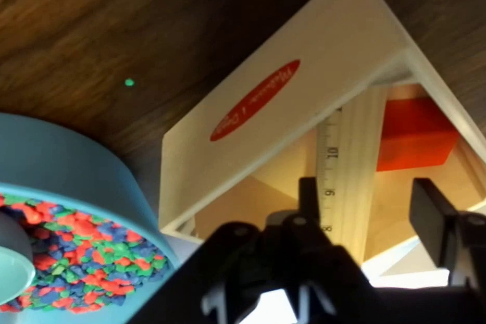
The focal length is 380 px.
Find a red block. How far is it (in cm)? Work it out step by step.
Pixel: (416, 137)
Endpoints: (414, 97), (419, 168)
Size in pixels = √((419 - 414)² + (168 - 97)²) = 71 px
True size ≈ 4.3 cm
Depth = focal length × true size / size in pixels = 380 × 4.3 / 71 = 23.0 cm
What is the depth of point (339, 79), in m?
0.129
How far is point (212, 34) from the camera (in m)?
0.174
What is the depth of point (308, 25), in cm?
15.9
